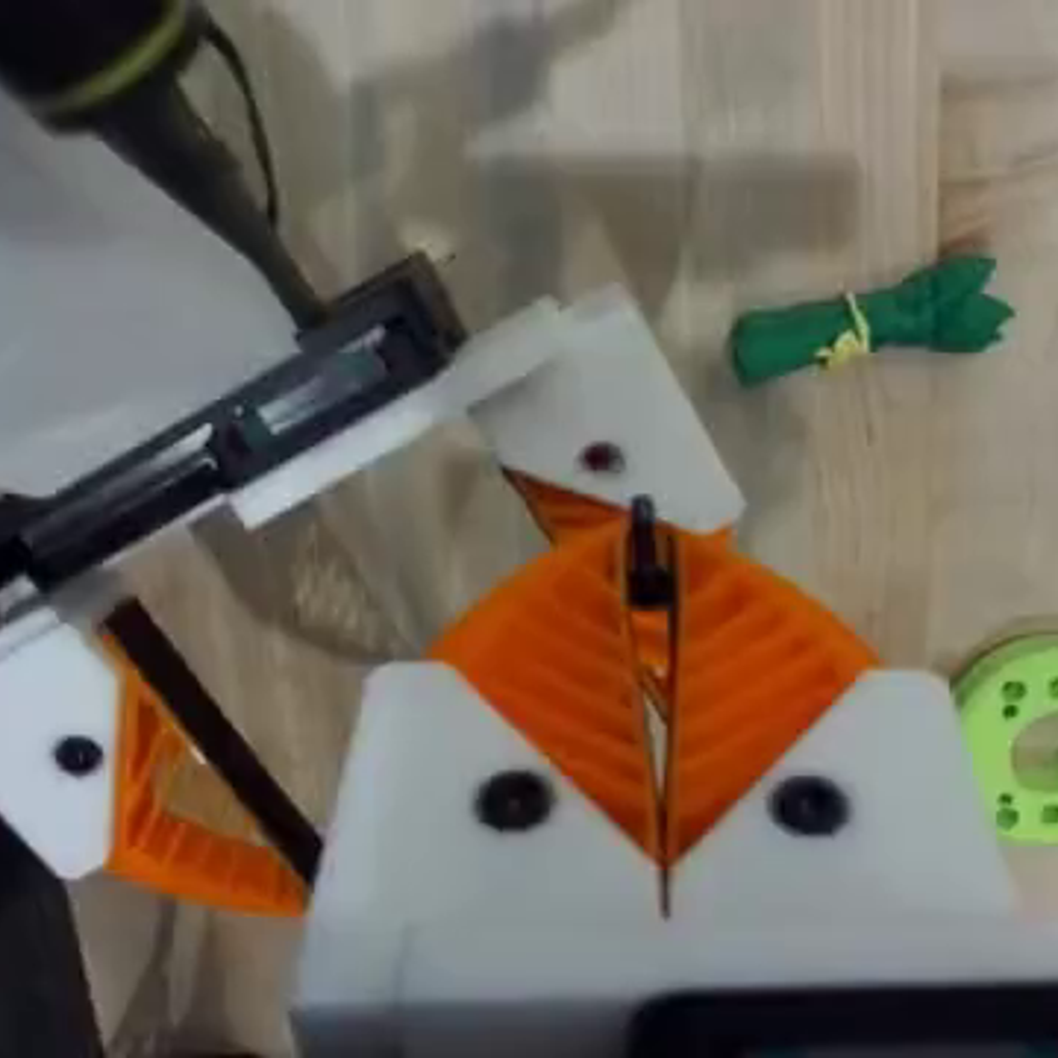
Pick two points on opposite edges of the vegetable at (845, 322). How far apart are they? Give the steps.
True size ~ 9.6 cm
Opposite edges: (728, 342), (1000, 297)
Apparent size = sqrt((1000 - 728)**2 + (342 - 297)**2) = 276 px
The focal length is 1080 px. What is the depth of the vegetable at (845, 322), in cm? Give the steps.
Distance = focal length * true size / apparent size = 1080 * 9.6 / 276 = 37.6 cm
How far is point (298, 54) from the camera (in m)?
0.36
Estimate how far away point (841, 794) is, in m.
0.13
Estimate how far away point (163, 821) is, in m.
0.25
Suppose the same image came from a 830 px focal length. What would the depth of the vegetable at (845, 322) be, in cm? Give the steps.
Distance = focal length * true size / apparent size = 830 * 9.6 / 276 = 28.9 cm
